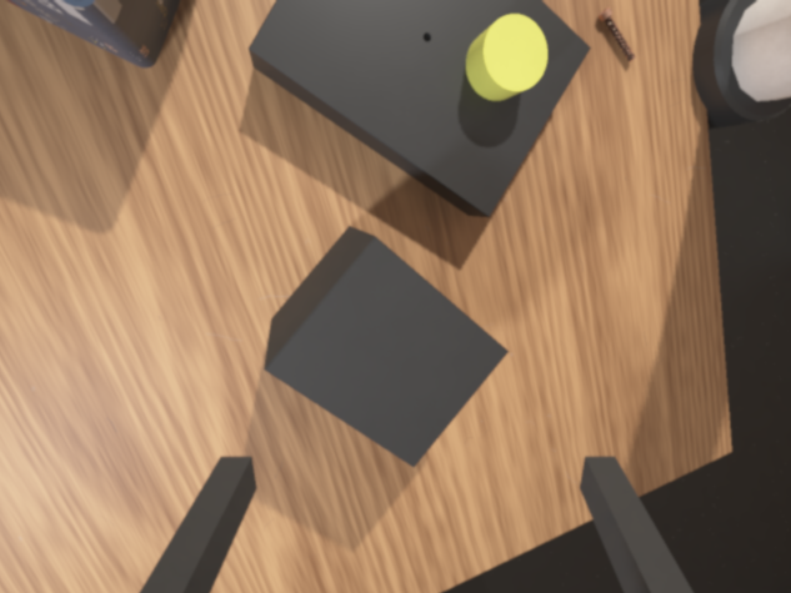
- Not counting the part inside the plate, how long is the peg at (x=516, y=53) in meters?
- 0.023 m
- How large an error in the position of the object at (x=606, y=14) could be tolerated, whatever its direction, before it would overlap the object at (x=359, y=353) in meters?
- 0.198 m
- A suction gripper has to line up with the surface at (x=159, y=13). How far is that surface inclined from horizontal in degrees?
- 90°
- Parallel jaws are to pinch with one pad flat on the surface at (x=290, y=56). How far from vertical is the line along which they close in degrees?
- 0°
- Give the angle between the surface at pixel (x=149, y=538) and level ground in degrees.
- 0°
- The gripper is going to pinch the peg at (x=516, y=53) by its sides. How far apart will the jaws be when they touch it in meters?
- 0.034 m
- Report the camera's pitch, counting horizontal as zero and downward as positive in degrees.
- 73°
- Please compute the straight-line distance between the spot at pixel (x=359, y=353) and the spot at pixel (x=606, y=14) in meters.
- 0.257 m
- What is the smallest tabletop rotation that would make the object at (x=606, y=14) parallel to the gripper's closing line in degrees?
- 45°
